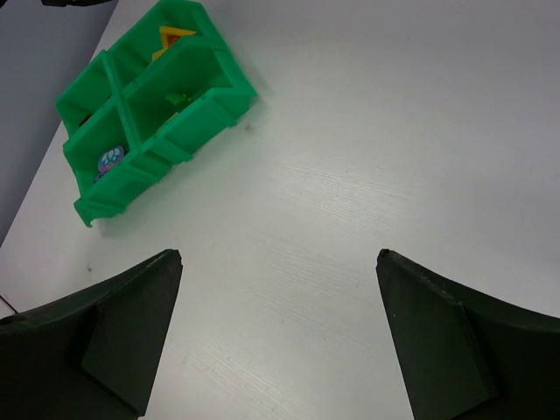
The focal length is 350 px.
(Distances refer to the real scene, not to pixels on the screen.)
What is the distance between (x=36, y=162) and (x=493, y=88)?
85.9 centimetres

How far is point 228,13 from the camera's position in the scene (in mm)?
597

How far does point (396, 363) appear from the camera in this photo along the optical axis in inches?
13.64

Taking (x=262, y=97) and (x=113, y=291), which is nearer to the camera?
(x=113, y=291)

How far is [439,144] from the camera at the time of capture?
38.5 centimetres

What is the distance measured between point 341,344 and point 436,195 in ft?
0.629

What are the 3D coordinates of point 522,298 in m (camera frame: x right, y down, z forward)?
(0.228, 0.084, 0.316)

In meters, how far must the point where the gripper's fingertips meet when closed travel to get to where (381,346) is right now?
0.264

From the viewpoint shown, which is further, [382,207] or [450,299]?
[382,207]

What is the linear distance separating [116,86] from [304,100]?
0.296 m

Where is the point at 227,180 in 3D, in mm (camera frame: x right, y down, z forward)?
(-72, -40, 501)

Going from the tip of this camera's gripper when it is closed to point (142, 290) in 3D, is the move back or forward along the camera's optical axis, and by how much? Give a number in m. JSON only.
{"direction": "back", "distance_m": 0.039}

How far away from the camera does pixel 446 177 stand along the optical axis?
374mm

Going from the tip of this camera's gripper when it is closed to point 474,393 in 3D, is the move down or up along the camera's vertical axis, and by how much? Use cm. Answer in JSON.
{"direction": "down", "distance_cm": 2.0}

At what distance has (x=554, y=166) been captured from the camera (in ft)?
1.093

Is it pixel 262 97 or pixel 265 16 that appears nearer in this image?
pixel 262 97

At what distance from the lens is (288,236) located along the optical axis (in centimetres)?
43.5

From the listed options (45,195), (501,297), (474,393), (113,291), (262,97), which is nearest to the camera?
(474,393)

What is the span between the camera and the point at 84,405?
79 millimetres

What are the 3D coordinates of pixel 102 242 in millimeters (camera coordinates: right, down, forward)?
(-295, 58, 580)

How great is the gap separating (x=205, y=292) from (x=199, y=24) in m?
0.417

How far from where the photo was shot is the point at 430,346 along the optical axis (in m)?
0.097

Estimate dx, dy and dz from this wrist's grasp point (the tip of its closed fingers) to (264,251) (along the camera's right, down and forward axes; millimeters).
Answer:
(-16, 35, 296)

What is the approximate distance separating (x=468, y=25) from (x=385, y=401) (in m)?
0.433

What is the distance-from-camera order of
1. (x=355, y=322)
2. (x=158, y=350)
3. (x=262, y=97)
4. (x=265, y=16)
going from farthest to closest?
(x=265, y=16)
(x=262, y=97)
(x=355, y=322)
(x=158, y=350)

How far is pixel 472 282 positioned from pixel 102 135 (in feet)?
1.835

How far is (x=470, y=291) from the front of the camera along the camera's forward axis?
94 mm
